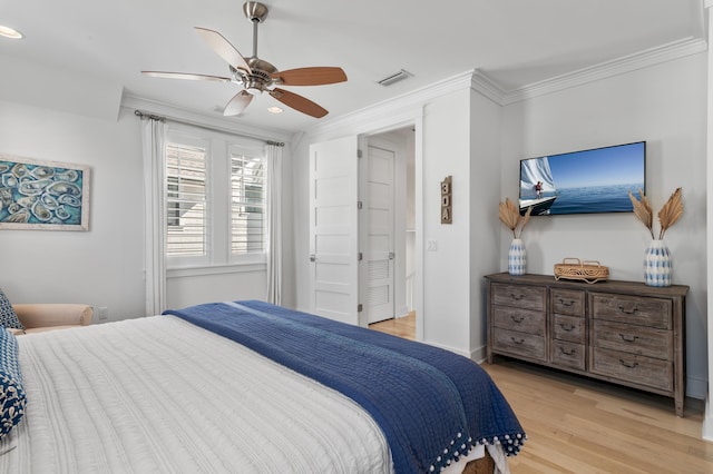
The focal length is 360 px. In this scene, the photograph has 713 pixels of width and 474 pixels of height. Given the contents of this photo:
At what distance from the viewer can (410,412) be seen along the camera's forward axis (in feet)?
3.86

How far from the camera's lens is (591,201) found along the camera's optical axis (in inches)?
122

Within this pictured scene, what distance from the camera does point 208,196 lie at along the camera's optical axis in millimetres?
4336

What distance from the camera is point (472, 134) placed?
11.0 feet

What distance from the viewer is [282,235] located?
501 centimetres

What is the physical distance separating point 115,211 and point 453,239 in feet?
11.1

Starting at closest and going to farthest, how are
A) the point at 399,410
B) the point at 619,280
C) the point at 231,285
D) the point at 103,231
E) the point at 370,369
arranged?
the point at 399,410, the point at 370,369, the point at 619,280, the point at 103,231, the point at 231,285

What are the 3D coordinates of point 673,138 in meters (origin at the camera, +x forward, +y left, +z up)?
(2.80, -2.44, 0.76)

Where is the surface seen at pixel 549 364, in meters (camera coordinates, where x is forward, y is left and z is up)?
(2.97, -1.58, -1.04)

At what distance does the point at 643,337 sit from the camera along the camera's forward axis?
253 centimetres

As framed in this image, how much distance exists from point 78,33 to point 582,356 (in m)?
4.40

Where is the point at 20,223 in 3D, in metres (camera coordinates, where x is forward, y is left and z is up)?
(3.18, 2.93, 0.12)

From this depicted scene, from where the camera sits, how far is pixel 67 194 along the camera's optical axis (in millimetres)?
3400

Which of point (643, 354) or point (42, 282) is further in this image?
point (42, 282)

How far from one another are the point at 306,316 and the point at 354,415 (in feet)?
4.03

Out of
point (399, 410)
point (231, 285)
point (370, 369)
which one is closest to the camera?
point (399, 410)

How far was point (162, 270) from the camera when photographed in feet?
12.7

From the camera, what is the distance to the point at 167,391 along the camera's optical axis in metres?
1.27

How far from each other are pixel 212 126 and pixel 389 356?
151 inches

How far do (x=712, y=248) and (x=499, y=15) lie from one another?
191 cm

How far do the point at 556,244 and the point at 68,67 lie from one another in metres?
4.57

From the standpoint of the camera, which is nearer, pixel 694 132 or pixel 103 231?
pixel 694 132

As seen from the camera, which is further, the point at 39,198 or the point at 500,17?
the point at 39,198
